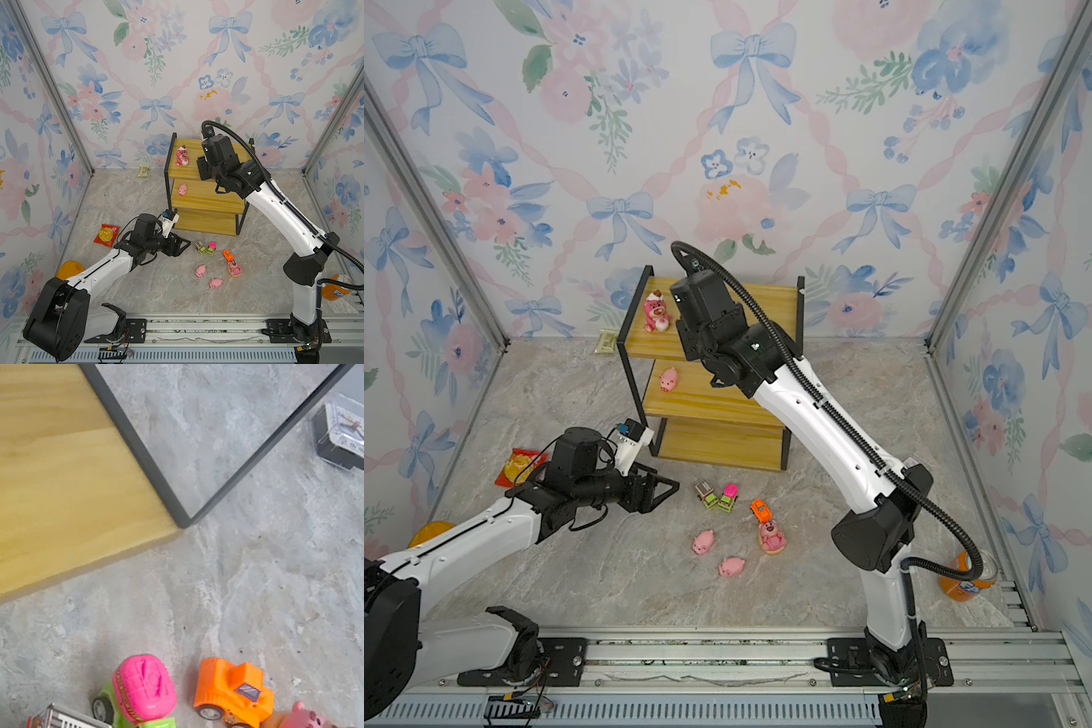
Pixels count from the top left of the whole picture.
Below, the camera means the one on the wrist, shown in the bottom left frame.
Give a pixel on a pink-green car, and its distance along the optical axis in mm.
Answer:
(141,707), 215 mm

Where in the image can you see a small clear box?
(348,434)

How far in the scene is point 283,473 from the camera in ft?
1.543

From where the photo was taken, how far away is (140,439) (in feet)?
1.139

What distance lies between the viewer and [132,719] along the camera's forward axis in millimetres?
217

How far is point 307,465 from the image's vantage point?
50.6 centimetres

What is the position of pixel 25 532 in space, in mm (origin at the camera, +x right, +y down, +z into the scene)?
(-82, -6, 253)

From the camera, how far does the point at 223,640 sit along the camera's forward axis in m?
0.319

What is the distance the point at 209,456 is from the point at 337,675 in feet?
0.595

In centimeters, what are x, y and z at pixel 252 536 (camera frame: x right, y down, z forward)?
(4.9, -0.4, 39.6)

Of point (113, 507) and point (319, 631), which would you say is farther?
point (319, 631)

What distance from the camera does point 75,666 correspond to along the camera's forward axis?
0.242 m

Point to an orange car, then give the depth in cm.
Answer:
[233,695], 26.8 cm

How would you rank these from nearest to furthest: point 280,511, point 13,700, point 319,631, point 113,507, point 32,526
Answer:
point 13,700 → point 32,526 → point 113,507 → point 319,631 → point 280,511

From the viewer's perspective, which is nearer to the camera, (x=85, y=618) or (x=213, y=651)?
(x=85, y=618)

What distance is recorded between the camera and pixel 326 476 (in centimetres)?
51.8

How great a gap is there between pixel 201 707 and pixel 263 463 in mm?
242

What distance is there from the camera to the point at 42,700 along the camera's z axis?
22.1 cm

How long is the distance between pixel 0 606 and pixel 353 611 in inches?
11.71

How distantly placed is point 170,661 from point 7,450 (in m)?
0.143
